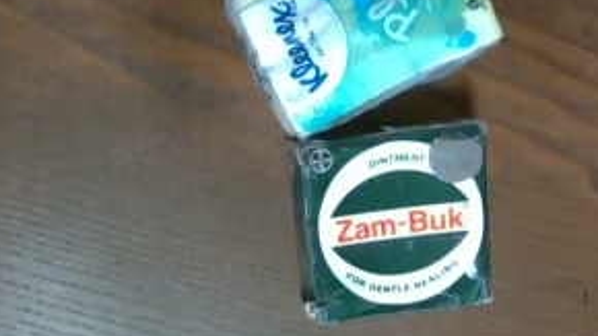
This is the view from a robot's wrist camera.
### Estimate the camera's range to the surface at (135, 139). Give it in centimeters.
23.6

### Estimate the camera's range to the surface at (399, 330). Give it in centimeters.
25.8

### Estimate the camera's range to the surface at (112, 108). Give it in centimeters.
23.4

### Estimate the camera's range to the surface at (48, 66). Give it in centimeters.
22.9

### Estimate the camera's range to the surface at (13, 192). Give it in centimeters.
23.1

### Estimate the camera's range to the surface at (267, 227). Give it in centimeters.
24.7

